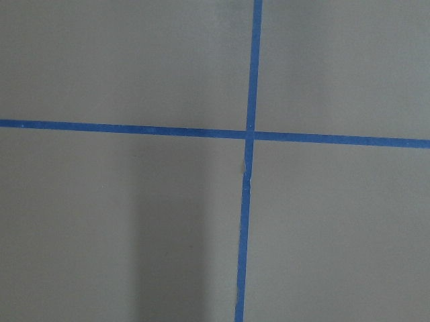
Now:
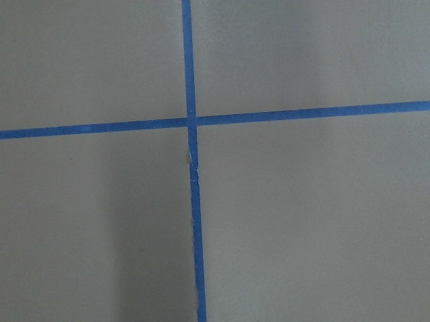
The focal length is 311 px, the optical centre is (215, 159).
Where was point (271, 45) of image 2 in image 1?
[330, 74]
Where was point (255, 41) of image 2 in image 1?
[317, 68]
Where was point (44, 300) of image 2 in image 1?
[96, 281]
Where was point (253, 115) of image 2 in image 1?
[307, 135]
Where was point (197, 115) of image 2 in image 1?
[255, 129]
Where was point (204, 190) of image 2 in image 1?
[254, 198]
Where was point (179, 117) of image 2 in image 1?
[238, 129]
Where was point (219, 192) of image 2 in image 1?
[267, 202]
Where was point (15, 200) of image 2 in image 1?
[78, 188]
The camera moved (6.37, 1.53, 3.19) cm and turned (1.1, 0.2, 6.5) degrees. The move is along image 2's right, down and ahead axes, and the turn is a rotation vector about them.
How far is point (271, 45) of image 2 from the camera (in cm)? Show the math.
In image 1: (330, 74)
Lens distortion: small
With the camera's turn undone = (330, 74) rotated by (-1.1, -0.2, -6.5) degrees = (318, 68)
Parallax in x = 318 - 271 = 47 px
Pixels from centre = 318 - 215 = 103 px
Depth = (focal length * move right - pixels from centre * move ahead) / parallax = (311 * 6.37 - 103 * 3.19) / 47 = (1981.07 - 328.57) / 47 = 1652.5 / 47 = 35.2 cm
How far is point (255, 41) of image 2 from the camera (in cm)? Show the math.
In image 1: (317, 68)
Lens distortion: small
With the camera's turn undone = (317, 68) rotated by (-1.1, -0.2, -6.5) degrees = (305, 64)
Parallax in x = 305 - 255 = 50 px
Pixels from centre = 305 - 215 = 90 px
Depth = (focal length * move right - pixels from centre * move ahead) / parallax = (311 * 6.37 - 90 * 3.19) / 50 = (1981.07 - 287.1) / 50 = 1693.97 / 50 = 33.9 cm
